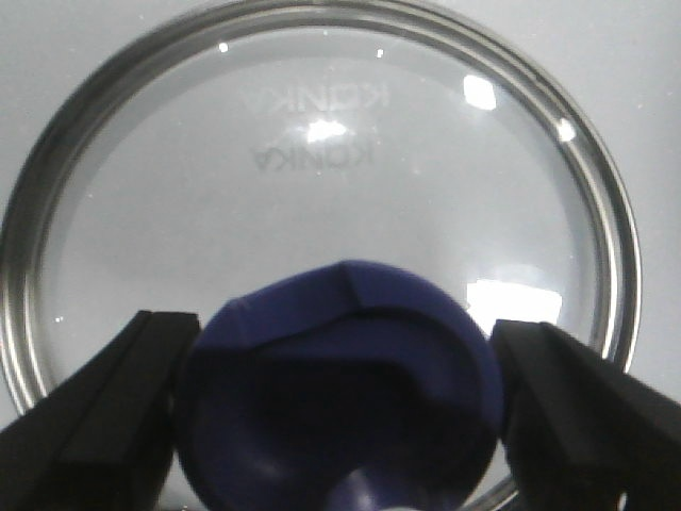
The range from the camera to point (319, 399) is 92mm.
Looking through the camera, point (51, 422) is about 73mm away.
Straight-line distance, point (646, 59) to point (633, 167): 31mm.
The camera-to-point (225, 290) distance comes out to 153mm.
